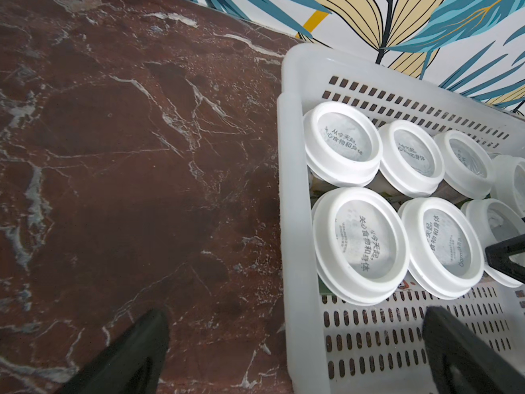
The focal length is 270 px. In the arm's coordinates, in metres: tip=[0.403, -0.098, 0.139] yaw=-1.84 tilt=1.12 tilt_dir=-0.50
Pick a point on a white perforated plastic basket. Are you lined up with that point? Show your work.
White perforated plastic basket: pixel (355, 349)
Where the gripper would land if it went straight down: (219, 341)
Gap right in the picture ≈ 0.108 m
Gap up in the picture ≈ -0.003 m
Picture right, in the arm's axes = (cos(yaw), sin(yaw)) = (cos(-1.84), sin(-1.84)) = (-0.266, -0.964)
Picture up, in the arm's axes = (-sin(yaw), cos(yaw)) = (0.964, -0.266)
Move = gap right × picture right + gap up × picture up = 0.108 × (-0.266, -0.964) + (-0.003) × (0.964, -0.266) = (-0.032, -0.103) m
Target = tip + move = (0.403, -0.098) + (-0.032, -0.103) = (0.371, -0.201) m
Distance to move = √((-0.032)² + (-0.103)²) = 0.108 m
Lined up (within 0.02 m)? 0.108 ≥ 0.02, so no
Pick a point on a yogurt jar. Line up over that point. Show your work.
Yogurt jar: pixel (358, 231)
Where the gripper would land if it went straight down: (219, 341)
Gap right in the picture ≈ 0.069 m
Gap up in the picture ≈ 0.057 m
Picture right, in the arm's axes = (cos(yaw), sin(yaw)) = (cos(-1.84), sin(-1.84)) = (-0.266, -0.964)
Picture up, in the arm's axes = (-sin(yaw), cos(yaw)) = (0.964, -0.266)
Move = gap right × picture right + gap up × picture up = 0.069 × (-0.266, -0.964) + 0.057 × (0.964, -0.266) = (0.037, -0.082) m
Target = tip + move = (0.403, -0.098) + (0.037, -0.082) = (0.440, -0.180) m
Distance to move = √(0.037² + (-0.082)²) = 0.090 m
Lined up to begin with (within 0.02 m)? 0.090 ≥ 0.02, so no
